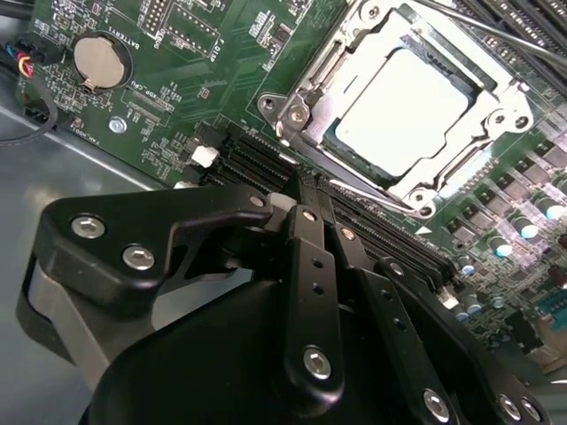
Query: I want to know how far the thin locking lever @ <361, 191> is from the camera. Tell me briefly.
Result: The estimated depth of the thin locking lever @ <361, 191> from the camera is 6.7 inches.
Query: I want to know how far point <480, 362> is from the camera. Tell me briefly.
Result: The estimated depth of point <480, 362> from the camera is 3.4 inches.
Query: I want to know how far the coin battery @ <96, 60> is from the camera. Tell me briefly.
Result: The estimated depth of the coin battery @ <96, 60> from the camera is 5.5 inches.
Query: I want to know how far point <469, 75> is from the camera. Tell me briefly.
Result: The estimated depth of point <469, 75> from the camera is 5.3 inches.
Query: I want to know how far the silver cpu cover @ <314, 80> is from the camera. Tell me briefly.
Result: The estimated depth of the silver cpu cover @ <314, 80> from the camera is 5.4 inches.
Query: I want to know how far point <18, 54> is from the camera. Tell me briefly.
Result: The estimated depth of point <18, 54> from the camera is 5.0 inches.
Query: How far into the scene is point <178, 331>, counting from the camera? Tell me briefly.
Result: Point <178, 331> is at a depth of 2.5 inches.
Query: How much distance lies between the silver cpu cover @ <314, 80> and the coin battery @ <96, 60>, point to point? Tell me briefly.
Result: Straight-line distance, the silver cpu cover @ <314, 80> to the coin battery @ <96, 60>: 3.4 inches.
